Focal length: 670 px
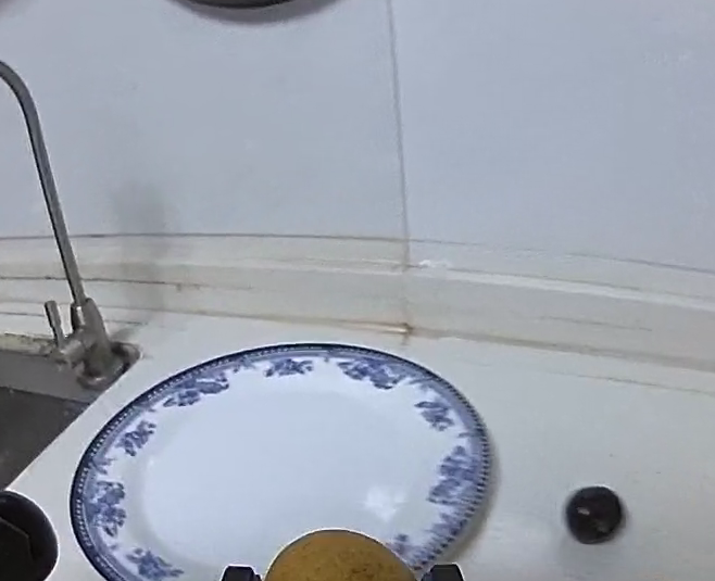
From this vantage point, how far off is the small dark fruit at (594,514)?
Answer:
27.5 cm
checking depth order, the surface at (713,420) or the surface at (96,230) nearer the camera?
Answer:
The surface at (713,420)
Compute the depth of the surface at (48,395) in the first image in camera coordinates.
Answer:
47.6 cm
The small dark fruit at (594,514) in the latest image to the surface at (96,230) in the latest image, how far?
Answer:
46.6 cm
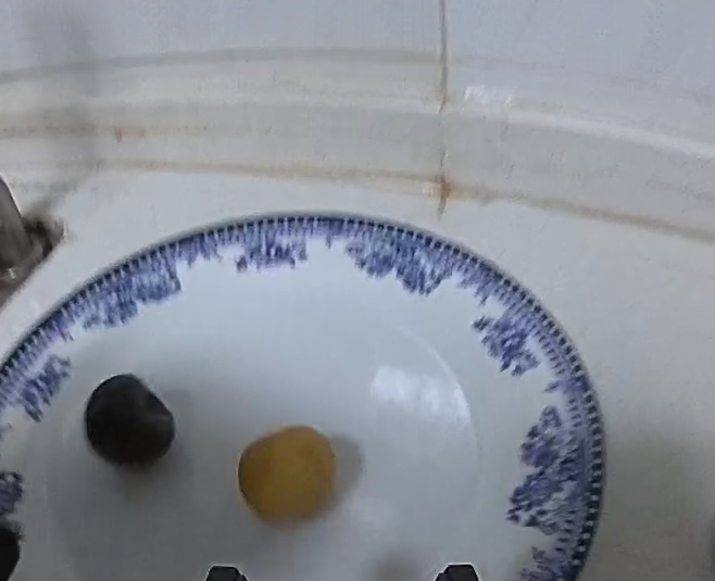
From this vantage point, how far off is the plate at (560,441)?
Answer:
19.6 cm
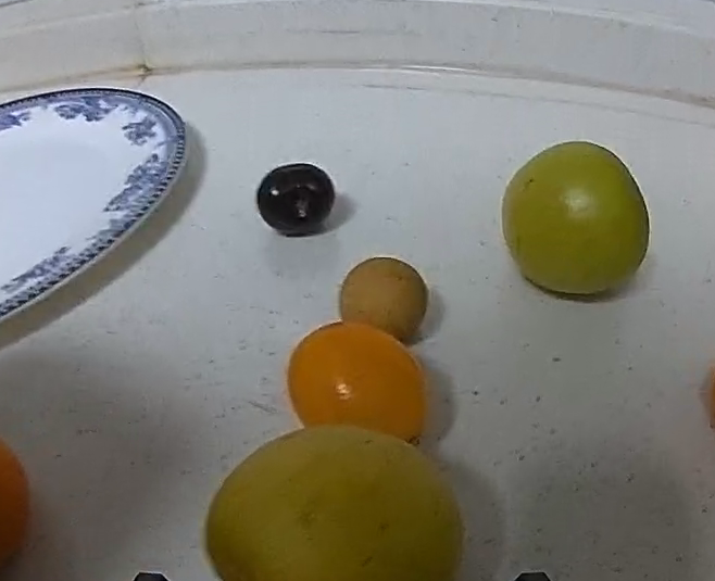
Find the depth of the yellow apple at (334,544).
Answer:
10.6 cm
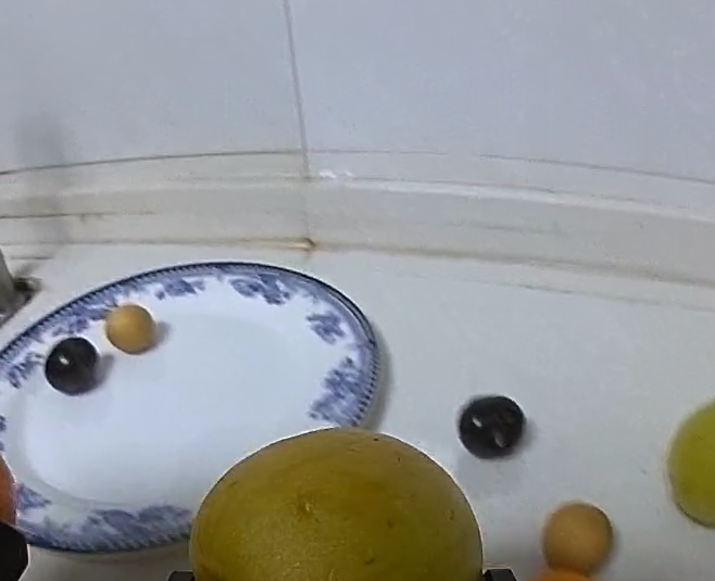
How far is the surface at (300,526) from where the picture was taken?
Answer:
9.5 cm
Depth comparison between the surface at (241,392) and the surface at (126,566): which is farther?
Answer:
The surface at (241,392)
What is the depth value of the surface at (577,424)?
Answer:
28.9 cm
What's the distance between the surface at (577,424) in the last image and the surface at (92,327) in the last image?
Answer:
27.5 cm
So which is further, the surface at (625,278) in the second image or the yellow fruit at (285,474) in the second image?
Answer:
The surface at (625,278) in the second image
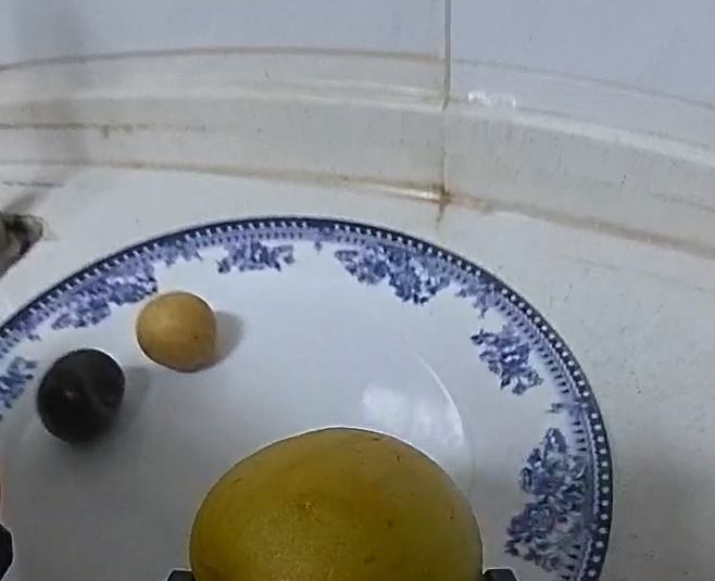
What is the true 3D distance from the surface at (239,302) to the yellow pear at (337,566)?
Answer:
16.6 cm
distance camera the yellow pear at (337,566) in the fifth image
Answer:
9.2 cm
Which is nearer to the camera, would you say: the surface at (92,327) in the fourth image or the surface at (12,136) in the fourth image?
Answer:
The surface at (92,327) in the fourth image
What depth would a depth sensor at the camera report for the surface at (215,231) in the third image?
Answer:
25.7 cm
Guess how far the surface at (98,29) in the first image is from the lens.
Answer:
47.0 cm
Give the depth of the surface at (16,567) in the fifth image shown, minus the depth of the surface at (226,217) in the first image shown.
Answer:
-34.5 cm
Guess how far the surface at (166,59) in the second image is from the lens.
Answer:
34.5 cm
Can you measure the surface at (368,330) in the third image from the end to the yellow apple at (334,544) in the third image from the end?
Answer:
7.2 cm
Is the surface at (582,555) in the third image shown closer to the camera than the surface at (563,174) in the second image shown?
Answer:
Yes
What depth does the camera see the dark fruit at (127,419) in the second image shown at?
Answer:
21.0 cm
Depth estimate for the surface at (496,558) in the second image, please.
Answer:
17.1 cm
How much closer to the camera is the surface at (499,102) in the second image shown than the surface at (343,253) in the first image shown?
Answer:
18.9 cm
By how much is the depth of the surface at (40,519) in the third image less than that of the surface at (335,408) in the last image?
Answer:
4.8 cm
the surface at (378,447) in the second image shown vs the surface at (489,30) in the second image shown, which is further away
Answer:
The surface at (489,30) in the second image shown
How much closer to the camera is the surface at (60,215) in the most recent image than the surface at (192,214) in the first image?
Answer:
19.0 cm
